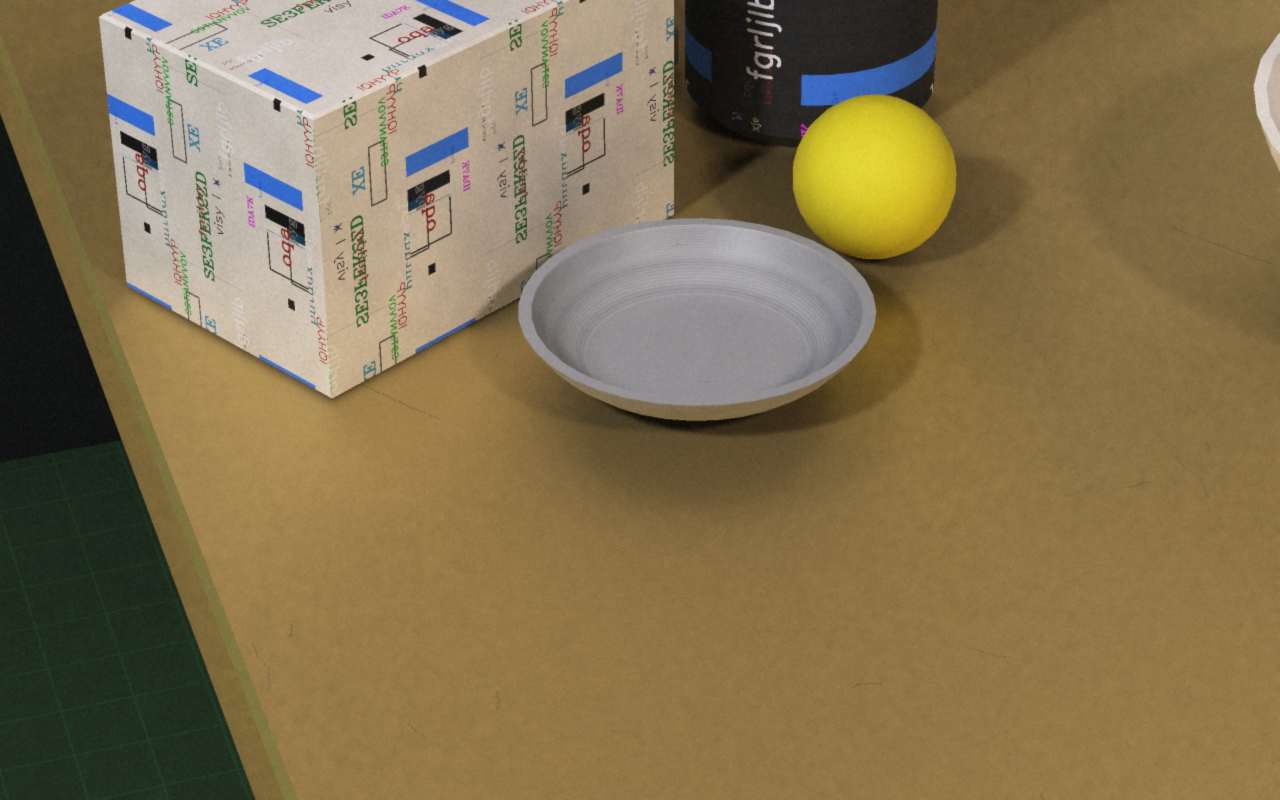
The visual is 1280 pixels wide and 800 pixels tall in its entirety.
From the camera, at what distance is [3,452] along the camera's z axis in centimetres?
213.7

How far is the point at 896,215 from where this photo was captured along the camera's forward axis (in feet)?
2.63

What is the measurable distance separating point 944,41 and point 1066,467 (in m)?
0.21

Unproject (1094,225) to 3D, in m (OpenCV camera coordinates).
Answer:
(0.113, -0.043, 0.837)

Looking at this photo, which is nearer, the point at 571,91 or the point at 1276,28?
the point at 571,91

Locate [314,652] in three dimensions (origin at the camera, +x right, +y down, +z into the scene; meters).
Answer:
(-0.067, 0.052, 0.692)

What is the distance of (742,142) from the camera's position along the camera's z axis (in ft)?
2.87

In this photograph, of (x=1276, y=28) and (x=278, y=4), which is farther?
(x=1276, y=28)

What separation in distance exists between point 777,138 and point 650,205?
5.0 cm

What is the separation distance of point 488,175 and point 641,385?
6.2 cm

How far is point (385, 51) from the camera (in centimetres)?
75.7

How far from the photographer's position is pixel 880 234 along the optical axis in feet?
2.64

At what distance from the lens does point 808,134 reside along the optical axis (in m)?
0.81

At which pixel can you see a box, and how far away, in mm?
[376,161], 752 mm

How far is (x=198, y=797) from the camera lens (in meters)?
1.86

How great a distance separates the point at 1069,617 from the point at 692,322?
0.14m

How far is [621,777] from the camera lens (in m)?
0.66

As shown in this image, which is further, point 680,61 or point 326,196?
point 680,61
